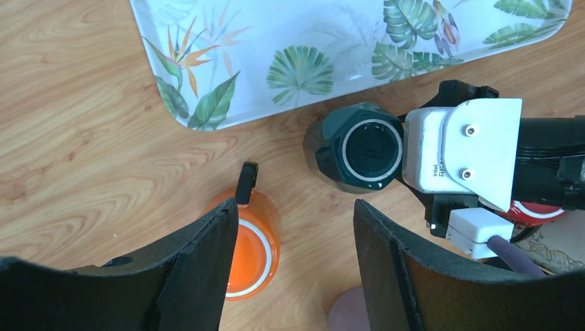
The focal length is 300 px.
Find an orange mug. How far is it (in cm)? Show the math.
Position in the image: (256, 251)
Edges: (237, 186), (259, 291)
Apparent span = √((259 - 237)² + (291 - 186)²) = 107 px
Real span ≈ 9.2 cm
Depth = focal length × real span / apparent span = 300 × 9.2 / 107 = 25.8 cm
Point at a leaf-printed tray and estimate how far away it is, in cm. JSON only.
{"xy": [252, 58], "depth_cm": 31.2}
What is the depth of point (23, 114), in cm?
30.5
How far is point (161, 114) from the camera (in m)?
0.316
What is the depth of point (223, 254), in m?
0.118
